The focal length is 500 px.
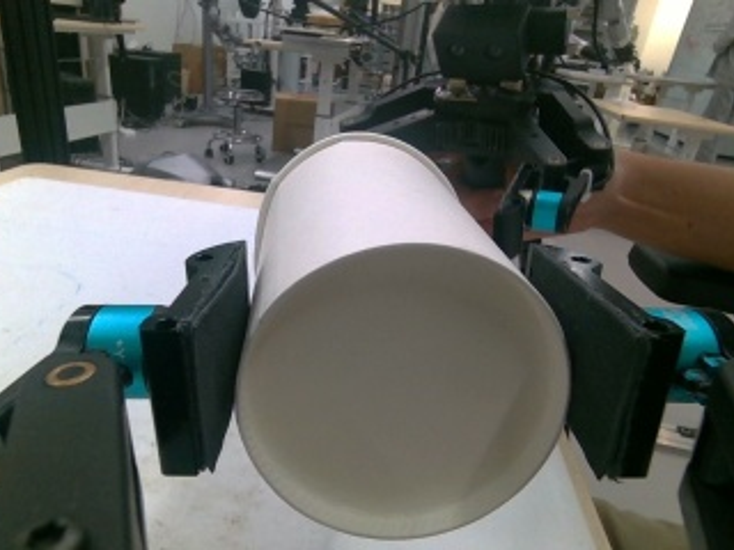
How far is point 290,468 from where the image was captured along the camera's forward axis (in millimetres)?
85

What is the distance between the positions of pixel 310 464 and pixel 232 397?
18 millimetres

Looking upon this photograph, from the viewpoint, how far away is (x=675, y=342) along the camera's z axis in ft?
0.238

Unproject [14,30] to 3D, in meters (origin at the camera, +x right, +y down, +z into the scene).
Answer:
(-0.794, -0.551, 1.074)

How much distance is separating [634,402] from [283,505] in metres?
0.167

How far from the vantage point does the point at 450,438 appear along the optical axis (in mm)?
86

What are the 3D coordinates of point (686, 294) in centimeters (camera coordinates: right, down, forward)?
(22.8, 1.4, 36.5)

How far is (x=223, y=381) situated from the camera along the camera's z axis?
8.5cm

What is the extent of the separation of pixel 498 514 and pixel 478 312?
0.171 metres

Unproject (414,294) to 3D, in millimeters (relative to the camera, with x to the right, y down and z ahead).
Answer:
(7, 3, 78)

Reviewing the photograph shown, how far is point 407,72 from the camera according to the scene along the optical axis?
1632mm

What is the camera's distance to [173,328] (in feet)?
0.238

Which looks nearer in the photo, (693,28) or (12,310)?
(12,310)

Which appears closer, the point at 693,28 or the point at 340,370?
the point at 340,370

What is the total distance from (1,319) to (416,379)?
30.8 cm

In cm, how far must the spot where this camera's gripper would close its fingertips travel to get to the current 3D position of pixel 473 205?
17.1

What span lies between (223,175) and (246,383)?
112.71 inches

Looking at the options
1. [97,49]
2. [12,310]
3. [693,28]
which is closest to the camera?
[12,310]

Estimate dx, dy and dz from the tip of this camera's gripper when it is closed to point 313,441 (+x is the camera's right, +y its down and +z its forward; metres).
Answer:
(-0.013, 0.021, -0.030)

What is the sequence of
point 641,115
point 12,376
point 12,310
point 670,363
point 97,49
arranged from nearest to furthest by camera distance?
1. point 670,363
2. point 12,376
3. point 12,310
4. point 97,49
5. point 641,115

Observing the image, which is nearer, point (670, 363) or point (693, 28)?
point (670, 363)

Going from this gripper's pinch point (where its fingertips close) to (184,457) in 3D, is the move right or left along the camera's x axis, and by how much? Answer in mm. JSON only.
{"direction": "left", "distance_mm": 33}

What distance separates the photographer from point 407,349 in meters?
0.080

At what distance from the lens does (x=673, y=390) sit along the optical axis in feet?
0.259

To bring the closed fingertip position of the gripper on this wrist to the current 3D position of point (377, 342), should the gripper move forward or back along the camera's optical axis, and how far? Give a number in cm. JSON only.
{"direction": "back", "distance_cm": 3.4}

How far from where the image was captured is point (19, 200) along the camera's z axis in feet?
1.501

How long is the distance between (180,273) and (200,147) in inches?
127.03
